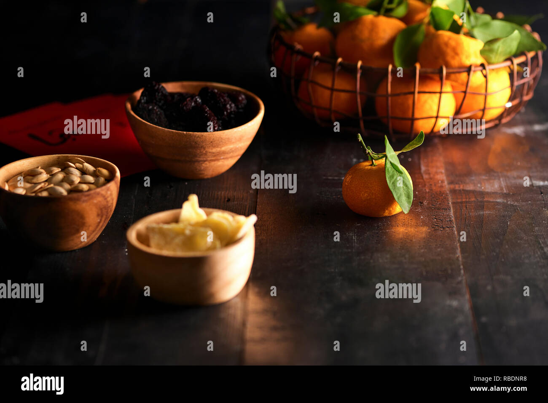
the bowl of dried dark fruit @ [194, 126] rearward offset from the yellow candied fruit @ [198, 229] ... 14 centimeters
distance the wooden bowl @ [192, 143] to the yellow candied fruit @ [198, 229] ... 15 centimeters
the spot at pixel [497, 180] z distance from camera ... 82 centimeters
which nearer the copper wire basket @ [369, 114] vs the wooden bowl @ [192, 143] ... the wooden bowl
